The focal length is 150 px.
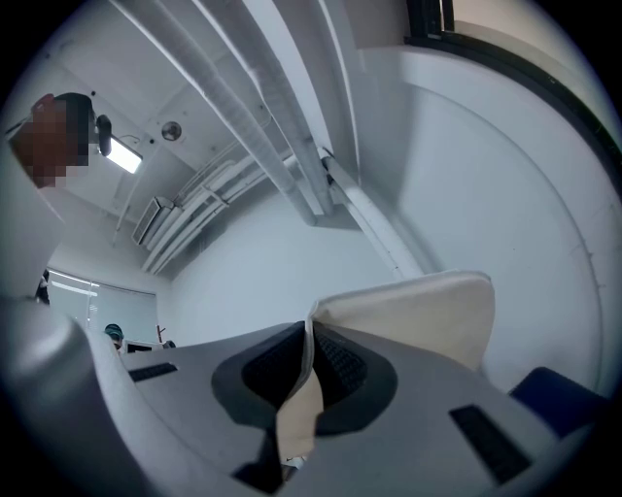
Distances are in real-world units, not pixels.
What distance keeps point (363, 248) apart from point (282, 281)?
731 mm

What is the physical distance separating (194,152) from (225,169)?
21.05 inches

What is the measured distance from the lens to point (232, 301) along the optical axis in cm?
134.2

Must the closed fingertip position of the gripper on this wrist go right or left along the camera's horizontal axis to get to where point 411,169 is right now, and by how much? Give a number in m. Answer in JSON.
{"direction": "right", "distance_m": 0.413}

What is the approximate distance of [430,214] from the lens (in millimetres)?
509

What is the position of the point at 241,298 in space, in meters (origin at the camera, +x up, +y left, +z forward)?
(-0.466, 0.667, 1.319)

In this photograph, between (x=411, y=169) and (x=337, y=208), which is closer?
(x=411, y=169)

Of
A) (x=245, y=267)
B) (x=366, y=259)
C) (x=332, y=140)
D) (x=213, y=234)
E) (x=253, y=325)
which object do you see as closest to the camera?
(x=332, y=140)

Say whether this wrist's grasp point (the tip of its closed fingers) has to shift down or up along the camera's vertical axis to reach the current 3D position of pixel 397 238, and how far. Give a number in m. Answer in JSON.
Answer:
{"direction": "up", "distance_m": 0.108}

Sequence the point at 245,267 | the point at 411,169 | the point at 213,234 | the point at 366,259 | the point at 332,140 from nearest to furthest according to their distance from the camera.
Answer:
the point at 411,169
the point at 332,140
the point at 366,259
the point at 245,267
the point at 213,234

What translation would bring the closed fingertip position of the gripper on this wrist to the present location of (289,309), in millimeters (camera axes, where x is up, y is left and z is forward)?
(-423, 162, 1035)

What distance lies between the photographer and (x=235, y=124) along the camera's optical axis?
1.530ft

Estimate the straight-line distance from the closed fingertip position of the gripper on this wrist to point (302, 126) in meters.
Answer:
0.79

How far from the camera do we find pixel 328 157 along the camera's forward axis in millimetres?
822

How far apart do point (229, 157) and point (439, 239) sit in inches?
76.02

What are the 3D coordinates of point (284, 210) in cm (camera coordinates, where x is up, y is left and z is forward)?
(42.6, 26.8, 148.8)

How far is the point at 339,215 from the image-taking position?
1254mm

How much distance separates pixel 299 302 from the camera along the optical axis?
1132mm

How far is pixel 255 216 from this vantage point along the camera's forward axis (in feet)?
5.27

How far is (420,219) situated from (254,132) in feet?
2.86

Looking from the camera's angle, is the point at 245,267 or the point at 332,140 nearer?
the point at 332,140

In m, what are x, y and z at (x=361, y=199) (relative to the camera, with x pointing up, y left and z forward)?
(0.260, -0.257, 0.694)

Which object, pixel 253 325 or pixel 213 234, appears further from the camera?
pixel 213 234

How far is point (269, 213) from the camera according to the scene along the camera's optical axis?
1.55m

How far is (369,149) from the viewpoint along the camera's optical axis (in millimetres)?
655

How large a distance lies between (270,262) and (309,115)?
1192mm

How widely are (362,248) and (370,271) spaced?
190mm
